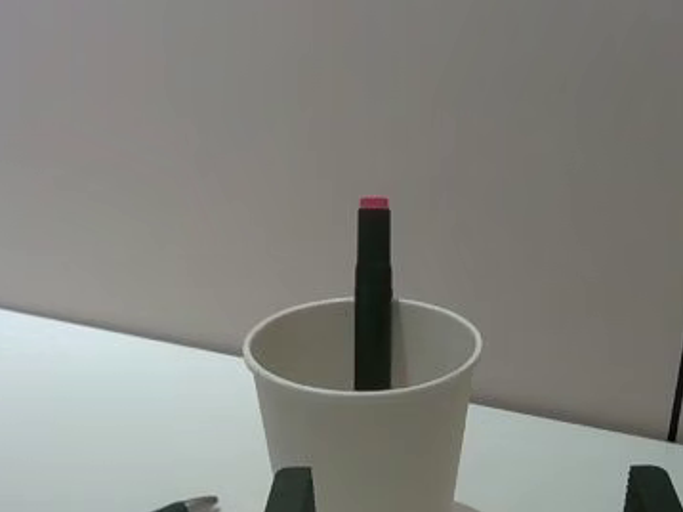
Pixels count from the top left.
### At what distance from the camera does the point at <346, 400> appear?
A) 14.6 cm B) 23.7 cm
B

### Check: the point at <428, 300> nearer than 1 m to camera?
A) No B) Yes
B

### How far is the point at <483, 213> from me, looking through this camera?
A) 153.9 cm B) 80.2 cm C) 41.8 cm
C

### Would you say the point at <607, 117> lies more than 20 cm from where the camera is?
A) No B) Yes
B

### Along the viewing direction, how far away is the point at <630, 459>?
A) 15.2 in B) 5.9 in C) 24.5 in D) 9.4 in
A

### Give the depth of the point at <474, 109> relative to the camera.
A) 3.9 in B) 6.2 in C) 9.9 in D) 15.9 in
D

